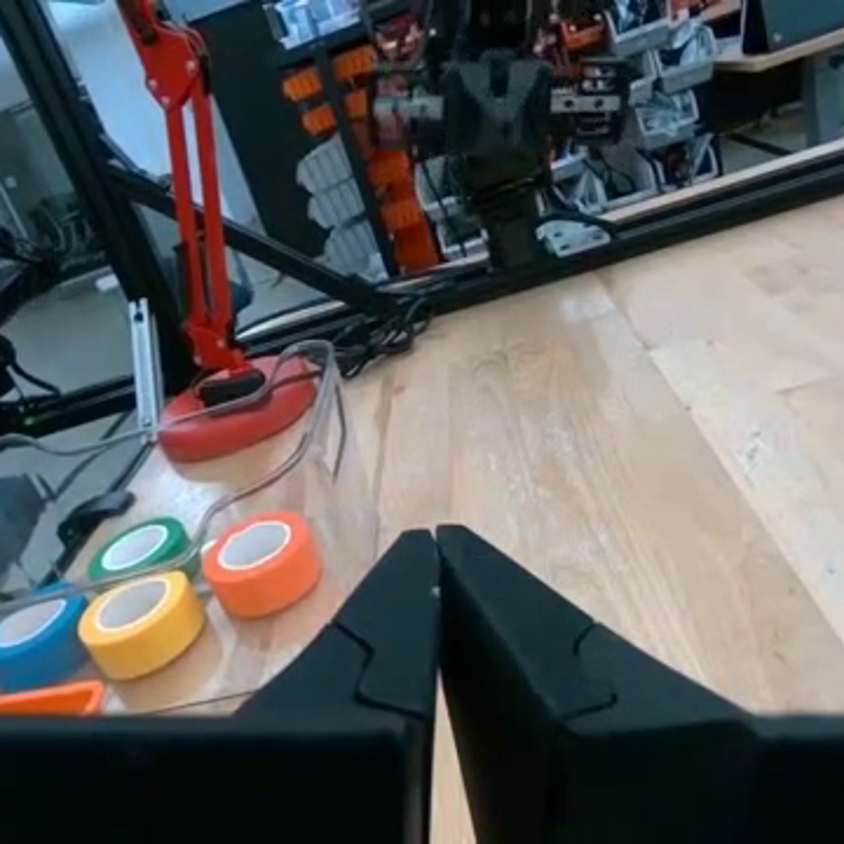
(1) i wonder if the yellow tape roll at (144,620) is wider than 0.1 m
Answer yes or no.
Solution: No
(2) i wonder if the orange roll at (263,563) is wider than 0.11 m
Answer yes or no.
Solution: No
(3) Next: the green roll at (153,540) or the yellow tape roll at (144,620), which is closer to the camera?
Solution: The yellow tape roll
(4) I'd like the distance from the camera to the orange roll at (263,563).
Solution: 0.399 m
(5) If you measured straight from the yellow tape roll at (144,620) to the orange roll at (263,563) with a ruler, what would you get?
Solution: 0.067 m
